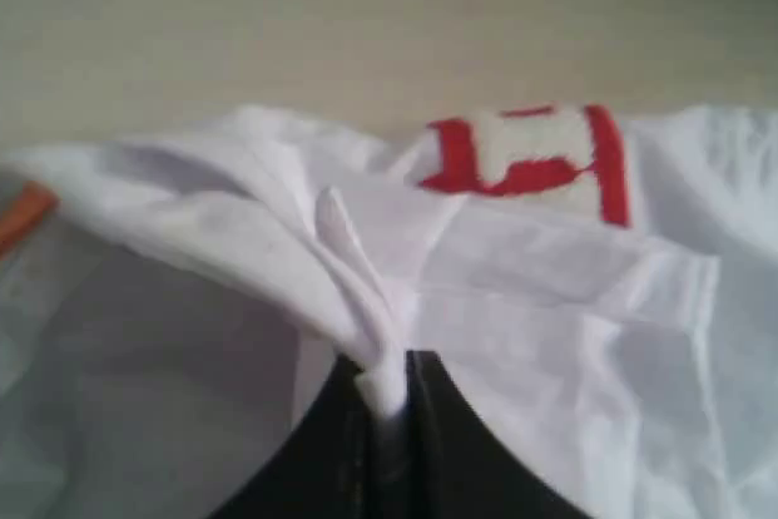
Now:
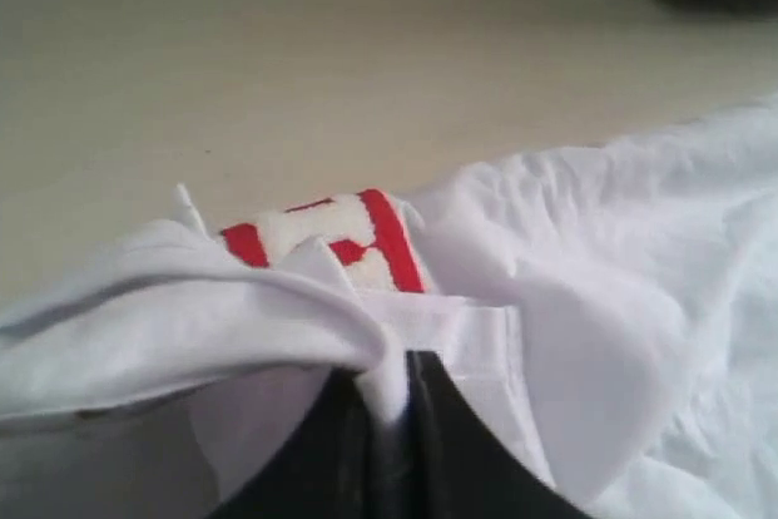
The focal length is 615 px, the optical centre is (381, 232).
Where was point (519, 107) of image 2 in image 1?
[735, 67]
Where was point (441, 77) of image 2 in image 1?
[668, 17]
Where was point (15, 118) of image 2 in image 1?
out of view
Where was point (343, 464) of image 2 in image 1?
on the gripper
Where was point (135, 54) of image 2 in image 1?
out of view
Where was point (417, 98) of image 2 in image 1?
[644, 30]
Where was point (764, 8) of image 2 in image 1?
out of view
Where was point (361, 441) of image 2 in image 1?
on the gripper
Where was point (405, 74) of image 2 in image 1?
[634, 4]
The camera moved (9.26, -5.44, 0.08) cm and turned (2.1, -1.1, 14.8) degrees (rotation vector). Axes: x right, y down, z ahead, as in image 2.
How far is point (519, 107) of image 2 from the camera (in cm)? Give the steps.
Match in image 1: (735, 67)
Lens distortion: small
With the camera's turn undone = (735, 67) rotated by (-2.1, 1.1, -14.8) degrees = (695, 3)
Parallax in x = 695 − 519 = 176 px
Pixels from centre = 695 − 381 = 314 px
Depth = (focal length × move right − pixels from centre × move ahead) / parallax = (615 × 9.26 − 314 × 0.08) / 176 = (5694.9 − 25.12) / 176 = 5669.78 / 176 = 32.2 cm
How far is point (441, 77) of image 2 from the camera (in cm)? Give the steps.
Match in image 1: (668, 17)
Lens distortion: small
With the camera's turn undone = (668, 17) rotated by (-2.1, 1.1, -14.8) degrees = (617, -27)
Parallax in x = 617 − 441 = 176 px
Pixels from centre = 617 − 381 = 236 px
Depth = (focal length × move right − pixels from centre × move ahead) / parallax = (615 × 9.26 − 236 × 0.08) / 176 = (5694.9 − 18.88) / 176 = 5676.02 / 176 = 32.3 cm
